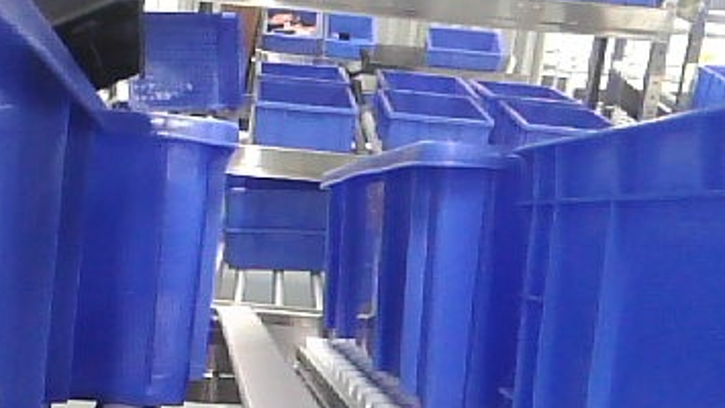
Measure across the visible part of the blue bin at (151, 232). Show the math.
True size ≈ 16.7 cm
Endpoints: (127, 402), (168, 117)
Size in the image = √((168 - 127)² + (402 - 117)²) = 288 px
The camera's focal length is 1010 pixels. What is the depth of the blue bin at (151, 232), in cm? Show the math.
Distance = focal length × true size / size in the image = 1010 × 16.7 / 288 = 58.6 cm
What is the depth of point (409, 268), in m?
0.643
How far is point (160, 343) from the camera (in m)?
0.596
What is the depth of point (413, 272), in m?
0.631
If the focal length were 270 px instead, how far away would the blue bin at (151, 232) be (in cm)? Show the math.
Distance = focal length × true size / size in the image = 270 × 16.7 / 288 = 15.7 cm
